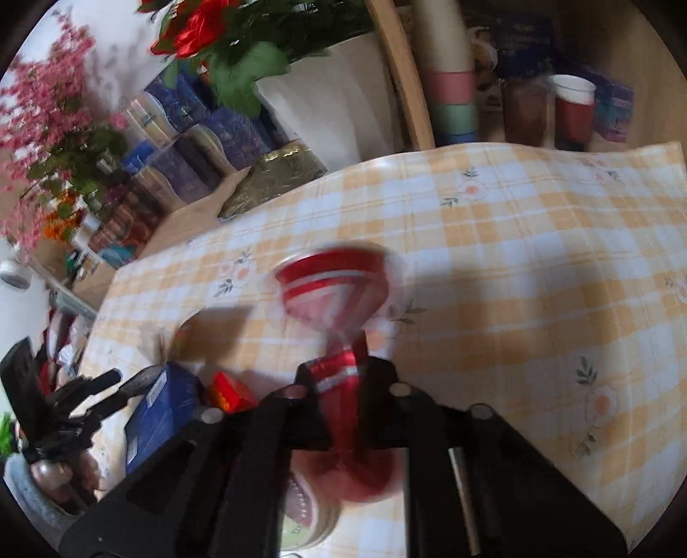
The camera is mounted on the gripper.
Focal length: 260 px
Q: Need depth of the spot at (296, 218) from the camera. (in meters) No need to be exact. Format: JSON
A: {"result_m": 0.30}
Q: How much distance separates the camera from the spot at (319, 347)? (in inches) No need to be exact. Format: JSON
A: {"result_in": 8}
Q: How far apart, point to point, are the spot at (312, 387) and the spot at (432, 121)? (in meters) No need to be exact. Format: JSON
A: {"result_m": 0.30}
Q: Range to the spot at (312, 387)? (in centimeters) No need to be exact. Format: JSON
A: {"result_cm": 9}
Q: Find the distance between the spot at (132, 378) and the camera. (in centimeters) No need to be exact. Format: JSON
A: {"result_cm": 19}
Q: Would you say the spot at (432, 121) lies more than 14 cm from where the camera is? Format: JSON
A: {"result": true}
